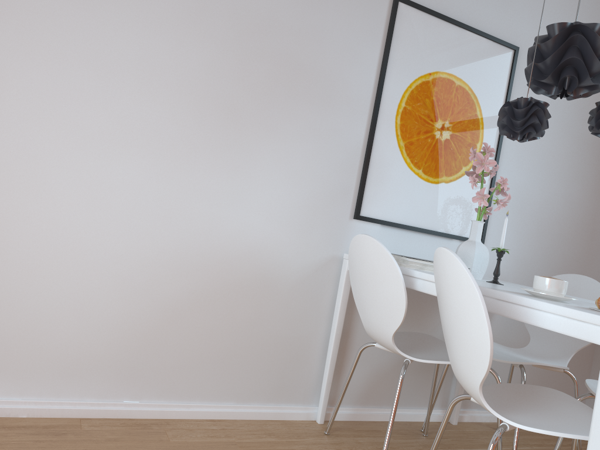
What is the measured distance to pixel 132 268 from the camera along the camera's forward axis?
6.57ft

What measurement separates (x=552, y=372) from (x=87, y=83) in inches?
114

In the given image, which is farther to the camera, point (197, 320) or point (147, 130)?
point (197, 320)

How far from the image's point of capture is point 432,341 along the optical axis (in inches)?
89.2

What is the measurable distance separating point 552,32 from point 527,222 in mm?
1229

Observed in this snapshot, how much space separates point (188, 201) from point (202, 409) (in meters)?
0.86

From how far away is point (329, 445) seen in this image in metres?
2.11

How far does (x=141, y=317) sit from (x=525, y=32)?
240 cm

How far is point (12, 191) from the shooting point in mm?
1820

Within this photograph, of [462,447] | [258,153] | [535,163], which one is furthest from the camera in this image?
[535,163]

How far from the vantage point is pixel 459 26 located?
2557mm

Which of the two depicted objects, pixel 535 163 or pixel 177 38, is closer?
pixel 177 38

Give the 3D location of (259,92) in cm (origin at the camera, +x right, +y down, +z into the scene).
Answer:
(-11, -53, 217)

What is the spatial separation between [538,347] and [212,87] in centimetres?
198

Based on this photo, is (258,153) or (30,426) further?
(258,153)

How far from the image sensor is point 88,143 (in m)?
1.91

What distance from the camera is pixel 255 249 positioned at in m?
2.21

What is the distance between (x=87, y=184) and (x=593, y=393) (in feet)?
6.50

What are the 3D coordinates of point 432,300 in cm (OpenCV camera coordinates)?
(74, 41, 261)

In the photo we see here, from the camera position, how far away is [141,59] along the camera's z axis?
1.97m

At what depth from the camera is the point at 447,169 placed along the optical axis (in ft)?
8.48

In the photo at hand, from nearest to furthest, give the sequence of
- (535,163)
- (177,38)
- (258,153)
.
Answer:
(177,38), (258,153), (535,163)

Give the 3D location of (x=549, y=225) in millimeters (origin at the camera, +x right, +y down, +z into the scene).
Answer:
(1489, 34, 2919)
